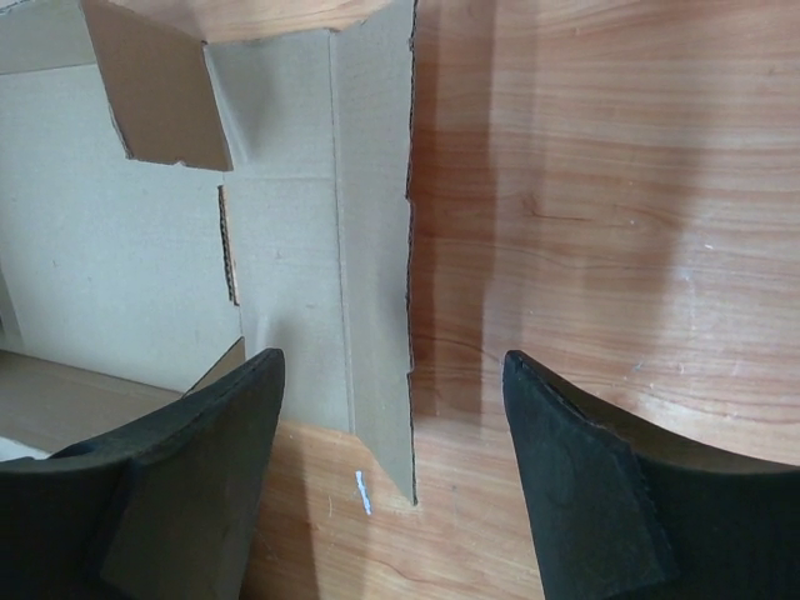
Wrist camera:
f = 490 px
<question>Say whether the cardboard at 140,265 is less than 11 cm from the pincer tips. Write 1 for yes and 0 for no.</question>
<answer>0</answer>
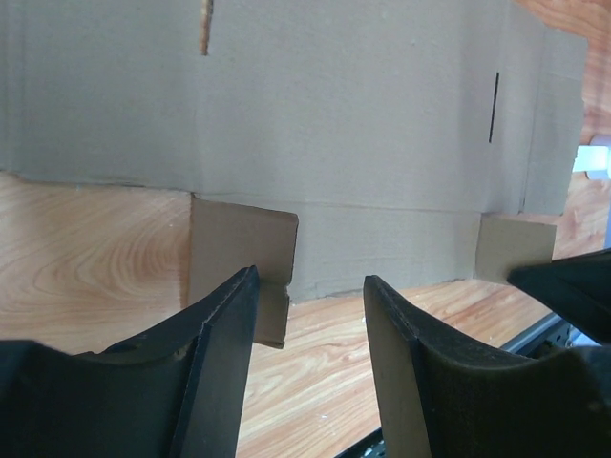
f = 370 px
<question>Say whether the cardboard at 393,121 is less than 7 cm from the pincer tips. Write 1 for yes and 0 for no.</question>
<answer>0</answer>
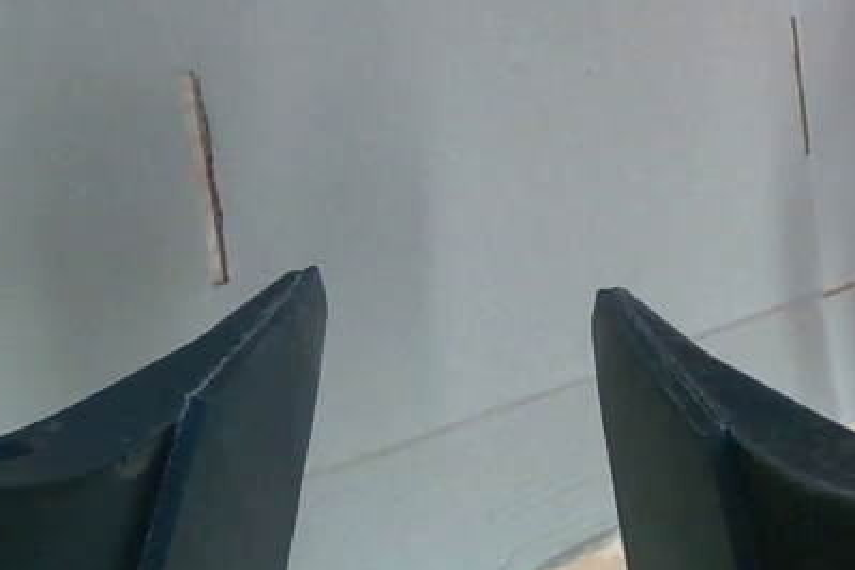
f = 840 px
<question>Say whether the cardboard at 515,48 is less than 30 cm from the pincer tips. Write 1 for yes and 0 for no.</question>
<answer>1</answer>
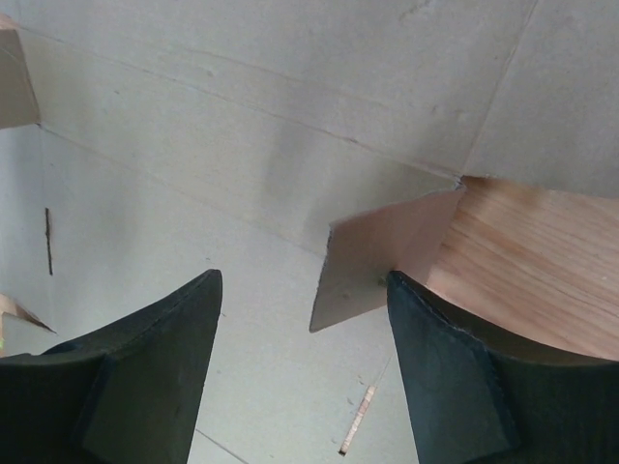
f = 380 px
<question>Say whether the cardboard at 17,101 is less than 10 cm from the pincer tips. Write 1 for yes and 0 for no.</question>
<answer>0</answer>
